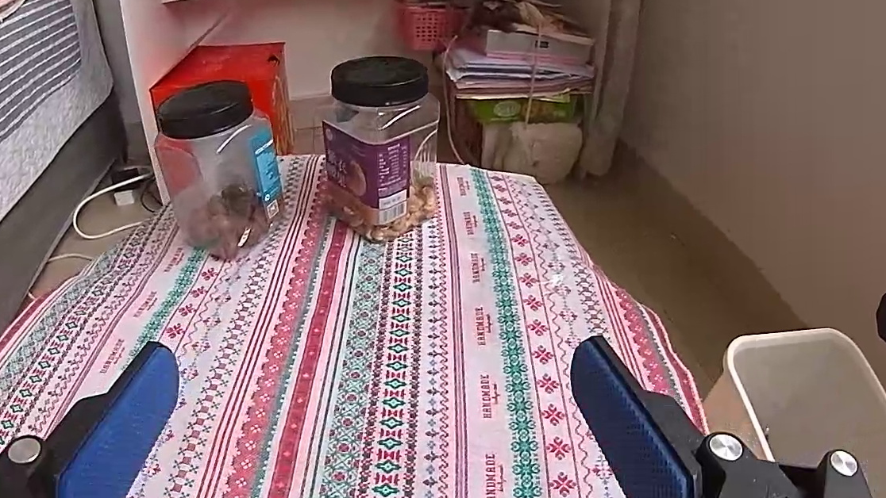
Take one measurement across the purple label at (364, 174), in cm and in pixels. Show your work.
Physical size ≈ 9.0 cm
Opposite edges: (326, 168), (410, 183)
Size in pixels = √((410 - 326)² + (183 - 168)²) = 85 px
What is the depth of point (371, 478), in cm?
28.8
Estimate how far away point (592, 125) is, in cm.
101.4
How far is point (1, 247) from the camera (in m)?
0.670
